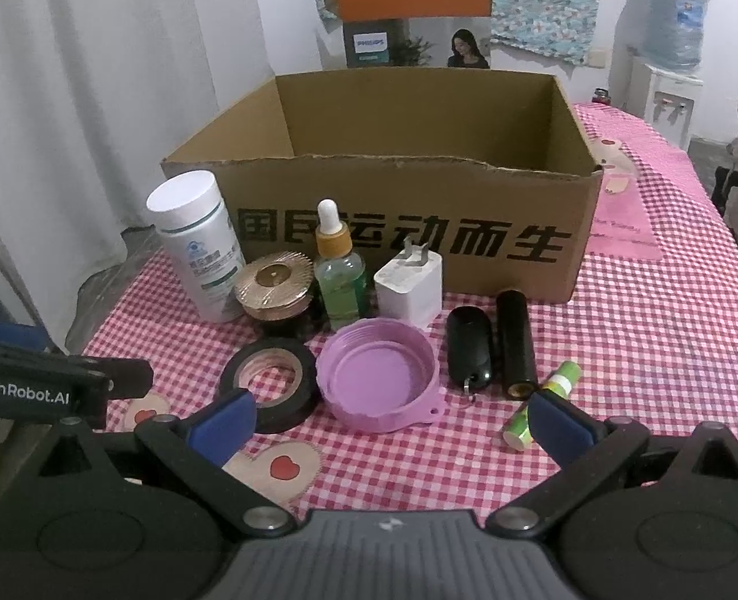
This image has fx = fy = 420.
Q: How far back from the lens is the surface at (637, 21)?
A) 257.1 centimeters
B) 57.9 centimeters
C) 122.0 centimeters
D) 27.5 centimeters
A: C) 122.0 centimeters
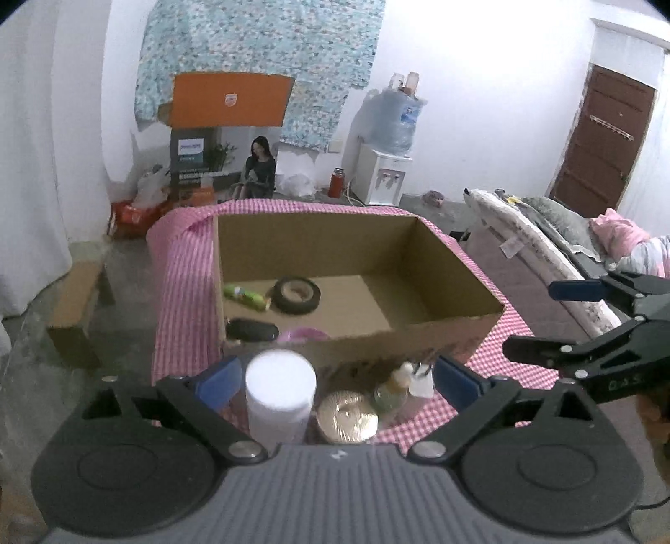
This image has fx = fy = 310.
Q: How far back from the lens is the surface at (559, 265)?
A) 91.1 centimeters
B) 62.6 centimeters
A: B) 62.6 centimeters
